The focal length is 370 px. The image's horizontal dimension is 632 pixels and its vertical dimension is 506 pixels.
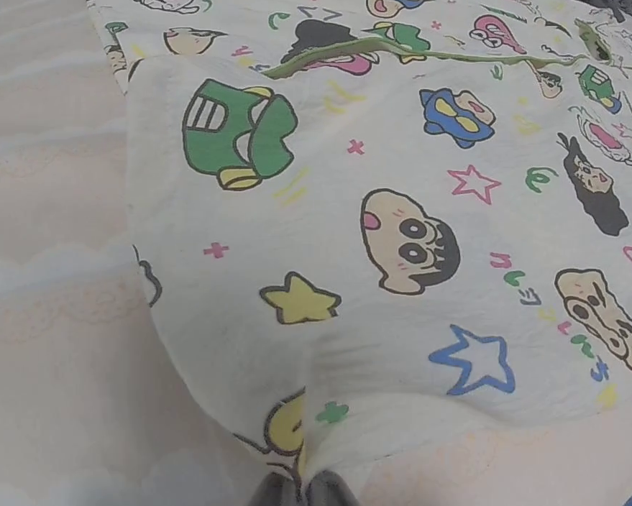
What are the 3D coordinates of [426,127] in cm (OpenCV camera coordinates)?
(5.2, -6.0, 17.0)

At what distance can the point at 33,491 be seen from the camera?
0.233 feet

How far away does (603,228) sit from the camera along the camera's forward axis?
155 millimetres

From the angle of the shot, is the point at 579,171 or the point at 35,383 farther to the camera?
the point at 579,171

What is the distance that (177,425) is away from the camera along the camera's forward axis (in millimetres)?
89

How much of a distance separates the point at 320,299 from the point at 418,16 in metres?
0.254

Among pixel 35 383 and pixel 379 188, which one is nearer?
pixel 35 383

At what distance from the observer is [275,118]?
14.5 centimetres

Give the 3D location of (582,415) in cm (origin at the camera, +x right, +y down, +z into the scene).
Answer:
(8.8, 5.2, 10.0)

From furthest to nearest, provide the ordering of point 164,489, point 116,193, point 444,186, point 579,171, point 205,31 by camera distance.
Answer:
point 205,31
point 579,171
point 444,186
point 116,193
point 164,489

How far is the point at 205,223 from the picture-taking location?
0.121 m

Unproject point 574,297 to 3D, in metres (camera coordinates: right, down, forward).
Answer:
(0.100, 0.016, 0.127)

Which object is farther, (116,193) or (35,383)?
(116,193)

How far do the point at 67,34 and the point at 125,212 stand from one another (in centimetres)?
18.2

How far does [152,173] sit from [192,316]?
5.5 centimetres

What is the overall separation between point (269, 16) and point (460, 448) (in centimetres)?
25.0

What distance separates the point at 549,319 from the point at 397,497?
0.264 feet

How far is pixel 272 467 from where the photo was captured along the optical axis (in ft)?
0.283

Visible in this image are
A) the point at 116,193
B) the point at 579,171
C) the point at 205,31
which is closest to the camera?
the point at 116,193

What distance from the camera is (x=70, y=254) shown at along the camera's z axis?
112 millimetres

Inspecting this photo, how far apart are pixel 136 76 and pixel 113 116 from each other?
0.160ft

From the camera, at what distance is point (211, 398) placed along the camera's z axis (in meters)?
0.090

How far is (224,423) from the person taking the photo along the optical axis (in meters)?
0.088
